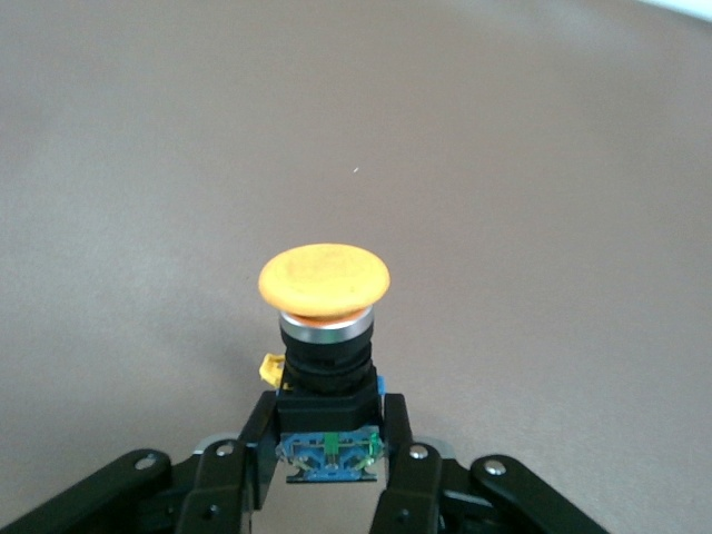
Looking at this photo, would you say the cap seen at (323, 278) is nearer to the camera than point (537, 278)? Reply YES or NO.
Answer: YES
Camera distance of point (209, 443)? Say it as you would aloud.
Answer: Thirteen centimetres
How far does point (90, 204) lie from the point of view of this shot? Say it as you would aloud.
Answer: Twenty-eight centimetres
